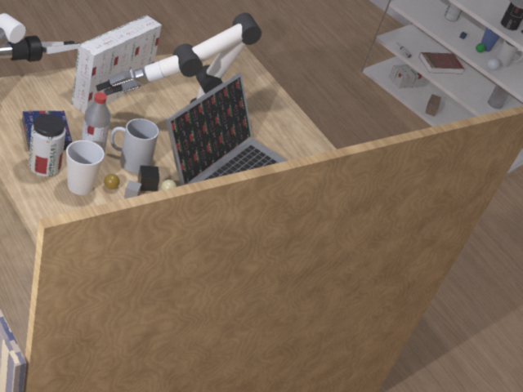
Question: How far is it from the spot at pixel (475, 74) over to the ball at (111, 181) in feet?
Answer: Roughly 7.3 feet

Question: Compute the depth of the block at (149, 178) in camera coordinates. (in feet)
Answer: Roughly 7.1 feet

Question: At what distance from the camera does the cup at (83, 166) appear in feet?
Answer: Roughly 6.7 feet

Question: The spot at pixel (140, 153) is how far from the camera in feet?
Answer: Roughly 7.2 feet

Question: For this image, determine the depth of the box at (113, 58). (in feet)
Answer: Roughly 7.5 feet

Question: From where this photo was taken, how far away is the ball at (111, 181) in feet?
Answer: Roughly 7.0 feet

